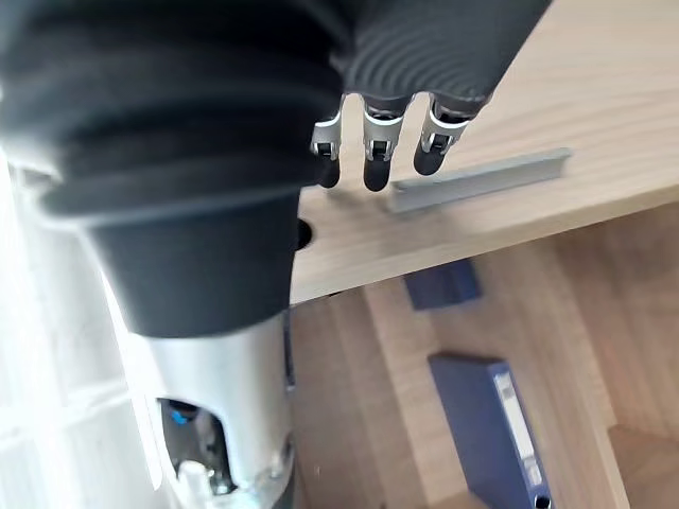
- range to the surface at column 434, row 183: 183 millimetres.
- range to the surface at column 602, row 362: 556 millimetres.
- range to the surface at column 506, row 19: 64 millimetres.
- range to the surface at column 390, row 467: 505 millimetres.
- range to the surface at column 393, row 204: 181 millimetres.
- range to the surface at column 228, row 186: 39 millimetres.
